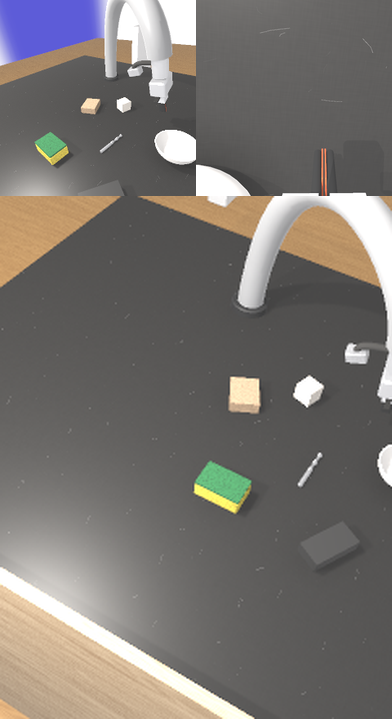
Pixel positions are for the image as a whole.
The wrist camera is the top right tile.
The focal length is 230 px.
Only counting the approach direction, the bowl @ (198, 194) is forward of the fingertip plane by 48 mm.
Compared with the jaws, the bowl @ (198, 194) is off to the left.
In the camera picture, the jaws need to travel toward the bowl @ (198, 194) by going down.
